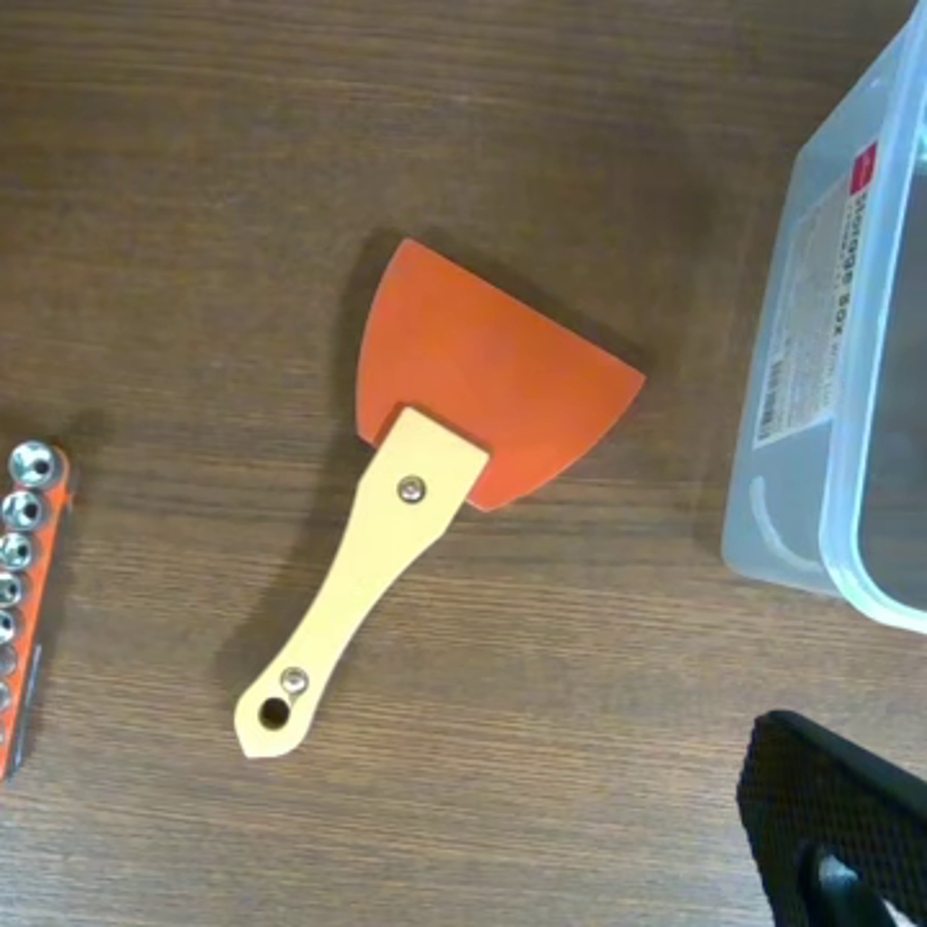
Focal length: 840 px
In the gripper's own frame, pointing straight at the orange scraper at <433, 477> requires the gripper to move down.
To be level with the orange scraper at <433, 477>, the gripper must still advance 0.184 m.
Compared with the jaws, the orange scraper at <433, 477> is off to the right.
